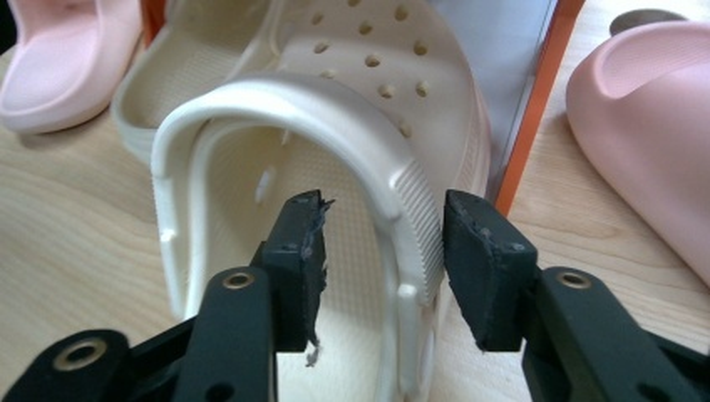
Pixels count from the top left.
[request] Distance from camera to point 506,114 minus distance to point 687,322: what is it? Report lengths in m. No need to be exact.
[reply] around 0.06 m
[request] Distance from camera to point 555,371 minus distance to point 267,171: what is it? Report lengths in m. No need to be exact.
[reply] around -0.10 m
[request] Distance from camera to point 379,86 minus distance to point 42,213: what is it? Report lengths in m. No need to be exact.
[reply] around -0.10 m
